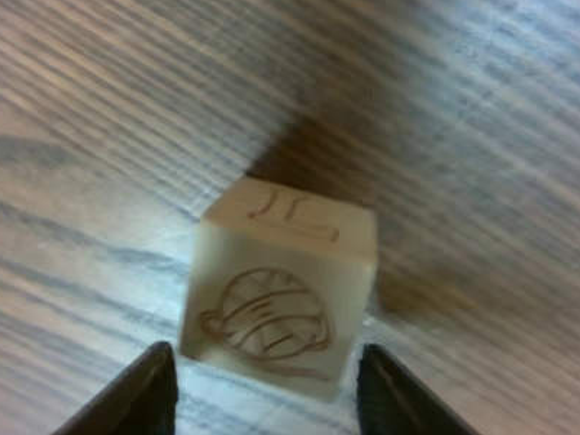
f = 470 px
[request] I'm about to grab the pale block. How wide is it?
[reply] To fit around the pale block, the fingers should spread 1.2 inches.
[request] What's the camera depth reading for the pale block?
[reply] From the lens, the pale block is about 3.2 inches away.
